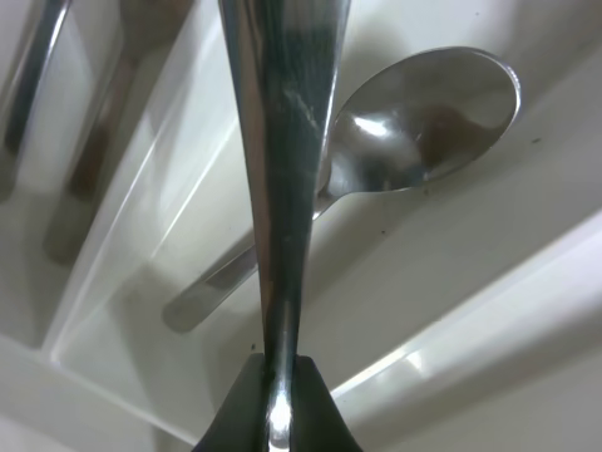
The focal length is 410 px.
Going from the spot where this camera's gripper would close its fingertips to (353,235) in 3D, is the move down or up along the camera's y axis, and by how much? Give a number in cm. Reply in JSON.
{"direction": "up", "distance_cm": 3.1}

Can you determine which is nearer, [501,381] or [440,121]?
[440,121]

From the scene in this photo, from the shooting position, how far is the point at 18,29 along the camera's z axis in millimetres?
144

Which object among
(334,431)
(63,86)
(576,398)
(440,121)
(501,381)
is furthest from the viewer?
(501,381)

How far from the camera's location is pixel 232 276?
0.633ft

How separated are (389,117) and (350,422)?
18.8 cm

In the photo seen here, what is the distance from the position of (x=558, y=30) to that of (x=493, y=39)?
1.7cm

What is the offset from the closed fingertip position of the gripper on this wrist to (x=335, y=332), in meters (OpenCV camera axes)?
(0.020, 0.011, 0.080)

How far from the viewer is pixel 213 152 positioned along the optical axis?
6.30 inches

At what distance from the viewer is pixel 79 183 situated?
17.8 cm

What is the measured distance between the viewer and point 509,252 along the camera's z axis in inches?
4.76

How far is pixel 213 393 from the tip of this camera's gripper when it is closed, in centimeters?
13.6

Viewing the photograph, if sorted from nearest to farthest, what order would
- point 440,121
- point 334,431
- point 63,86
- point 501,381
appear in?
point 334,431, point 440,121, point 63,86, point 501,381

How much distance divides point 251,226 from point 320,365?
6.6cm

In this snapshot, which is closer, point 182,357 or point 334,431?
point 334,431

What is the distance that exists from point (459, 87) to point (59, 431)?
28.1cm

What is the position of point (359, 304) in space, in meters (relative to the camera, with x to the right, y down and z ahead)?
(0.024, 0.032, 0.169)

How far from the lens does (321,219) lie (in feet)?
0.552

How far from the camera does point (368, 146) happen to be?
0.141 m

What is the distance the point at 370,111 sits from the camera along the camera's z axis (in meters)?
0.134

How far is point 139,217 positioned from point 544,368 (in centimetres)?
19.1

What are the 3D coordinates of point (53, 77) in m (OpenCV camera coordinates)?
(-0.096, -0.058, 0.151)

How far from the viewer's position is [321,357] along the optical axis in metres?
0.175

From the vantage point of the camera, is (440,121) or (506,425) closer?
(440,121)

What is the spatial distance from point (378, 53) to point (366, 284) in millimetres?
88

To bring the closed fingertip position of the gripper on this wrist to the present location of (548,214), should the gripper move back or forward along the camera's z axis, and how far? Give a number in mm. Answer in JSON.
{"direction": "forward", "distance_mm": 21}

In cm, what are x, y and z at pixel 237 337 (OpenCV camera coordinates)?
(-3.4, 5.9, 21.6)
